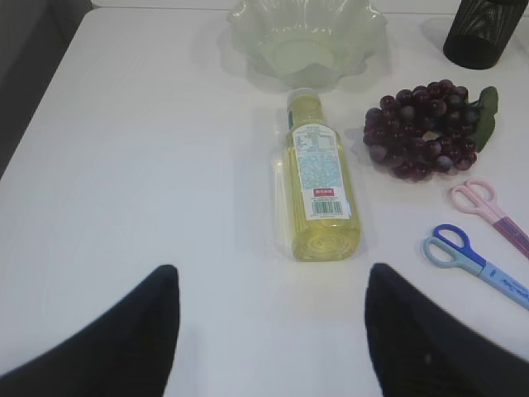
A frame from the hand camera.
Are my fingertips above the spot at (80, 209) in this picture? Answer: no
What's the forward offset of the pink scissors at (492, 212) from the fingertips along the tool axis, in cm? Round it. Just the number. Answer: 28
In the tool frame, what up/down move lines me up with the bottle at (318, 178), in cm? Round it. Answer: down by 5
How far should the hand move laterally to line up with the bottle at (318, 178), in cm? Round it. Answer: right by 5
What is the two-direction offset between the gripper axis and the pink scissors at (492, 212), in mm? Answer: right by 230, then down by 105
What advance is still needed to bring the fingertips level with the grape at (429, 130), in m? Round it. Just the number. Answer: 0.36
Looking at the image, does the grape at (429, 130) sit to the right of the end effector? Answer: yes
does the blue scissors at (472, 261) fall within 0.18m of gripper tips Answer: no
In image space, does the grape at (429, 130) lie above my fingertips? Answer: yes
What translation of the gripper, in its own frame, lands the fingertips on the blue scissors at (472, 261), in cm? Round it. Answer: right by 19, then down by 13, then forward by 23
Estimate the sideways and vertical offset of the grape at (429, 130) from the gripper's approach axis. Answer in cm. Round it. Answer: right by 18, then down by 4
